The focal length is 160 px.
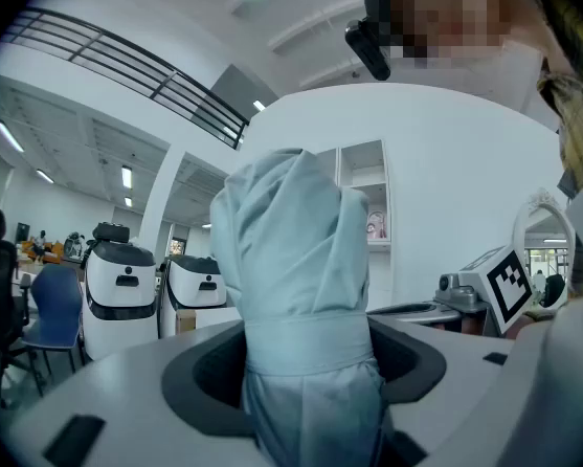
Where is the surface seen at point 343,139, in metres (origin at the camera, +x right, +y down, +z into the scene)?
(0.420, -0.779, 1.159)

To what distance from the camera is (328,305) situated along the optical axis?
0.256ft

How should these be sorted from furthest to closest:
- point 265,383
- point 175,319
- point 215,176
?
1. point 215,176
2. point 175,319
3. point 265,383

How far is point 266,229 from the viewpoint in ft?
0.292

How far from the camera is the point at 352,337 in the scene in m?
0.074

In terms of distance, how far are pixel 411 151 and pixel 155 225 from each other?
241.3 cm

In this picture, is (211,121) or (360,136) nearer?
(360,136)

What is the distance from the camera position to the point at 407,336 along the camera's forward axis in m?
0.061

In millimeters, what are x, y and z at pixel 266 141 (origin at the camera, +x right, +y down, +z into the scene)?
(-341, -1209, 1931)

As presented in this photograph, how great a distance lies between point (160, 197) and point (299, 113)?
189.2 centimetres

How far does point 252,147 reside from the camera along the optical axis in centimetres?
214.3

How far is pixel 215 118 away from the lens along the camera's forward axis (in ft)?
7.003

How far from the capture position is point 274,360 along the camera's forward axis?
0.071 m

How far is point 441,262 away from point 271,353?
0.901m

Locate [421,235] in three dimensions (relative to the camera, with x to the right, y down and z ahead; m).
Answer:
(0.668, 0.002, 0.668)

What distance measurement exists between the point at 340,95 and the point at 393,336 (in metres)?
2.037

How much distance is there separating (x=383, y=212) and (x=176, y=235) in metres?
6.907

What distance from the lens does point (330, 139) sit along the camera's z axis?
1.250m

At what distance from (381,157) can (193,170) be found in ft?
8.831

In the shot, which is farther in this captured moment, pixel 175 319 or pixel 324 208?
pixel 175 319

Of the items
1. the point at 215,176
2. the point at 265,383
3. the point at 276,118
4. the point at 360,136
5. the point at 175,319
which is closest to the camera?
the point at 265,383

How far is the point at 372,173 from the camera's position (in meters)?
0.976

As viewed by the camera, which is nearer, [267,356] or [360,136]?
[267,356]
